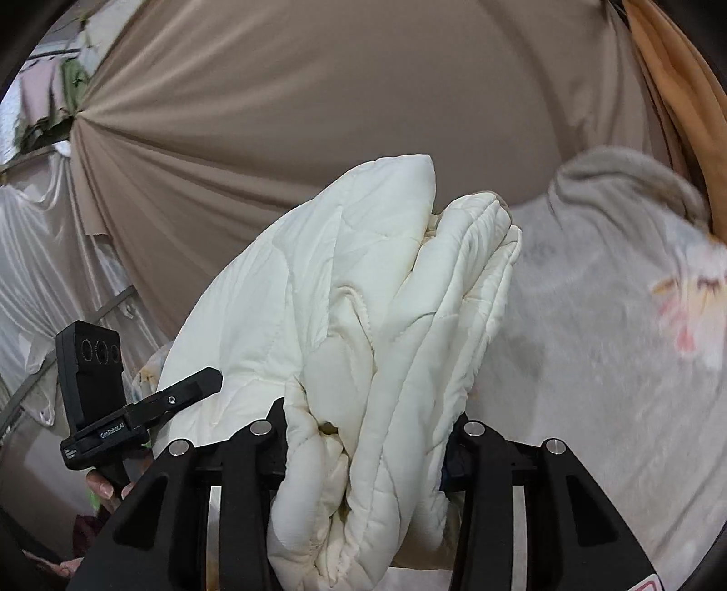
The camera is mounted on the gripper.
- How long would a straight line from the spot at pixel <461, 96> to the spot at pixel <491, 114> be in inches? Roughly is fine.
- 3 inches
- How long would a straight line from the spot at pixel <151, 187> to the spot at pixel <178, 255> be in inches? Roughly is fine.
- 9 inches
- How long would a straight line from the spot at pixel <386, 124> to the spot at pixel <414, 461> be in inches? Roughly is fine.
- 22 inches
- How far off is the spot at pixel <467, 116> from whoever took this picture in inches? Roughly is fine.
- 17 inches
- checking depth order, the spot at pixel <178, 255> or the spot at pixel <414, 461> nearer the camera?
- The spot at pixel <414, 461>
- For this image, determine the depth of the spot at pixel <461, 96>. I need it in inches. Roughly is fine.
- 16 inches
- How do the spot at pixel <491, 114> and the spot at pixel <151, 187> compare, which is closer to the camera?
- The spot at pixel <491, 114>
